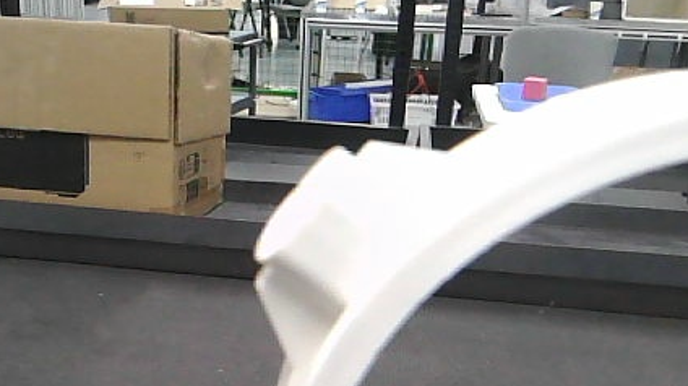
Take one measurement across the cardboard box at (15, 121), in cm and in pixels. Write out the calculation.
Real span ≈ 22.5 cm
Edges: (10, 199), (23, 18)
Apparent span = √((23 - 10)² + (199 - 18)²) = 181 px
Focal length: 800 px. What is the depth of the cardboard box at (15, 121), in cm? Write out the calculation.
Distance = focal length · real span / apparent span = 800 · 22.5 / 181 = 99.4 cm
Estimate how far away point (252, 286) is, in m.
0.96
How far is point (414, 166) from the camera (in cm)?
9.5
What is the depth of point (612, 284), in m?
0.91
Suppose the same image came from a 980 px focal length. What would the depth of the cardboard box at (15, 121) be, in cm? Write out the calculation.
Distance = focal length · real span / apparent span = 980 · 22.5 / 181 = 121.8 cm
